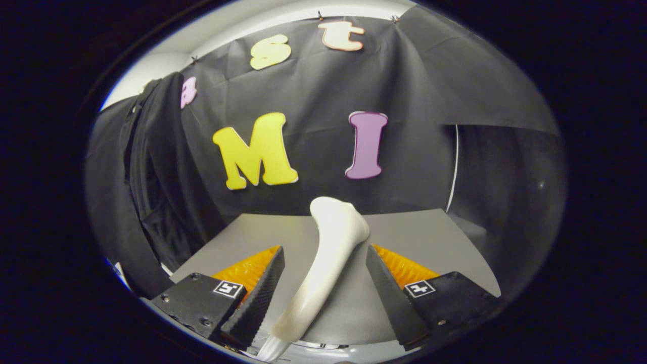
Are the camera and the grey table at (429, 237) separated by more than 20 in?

Nope

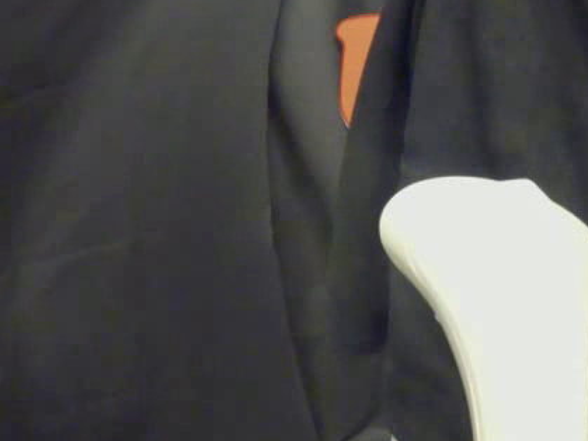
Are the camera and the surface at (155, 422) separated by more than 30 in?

Yep

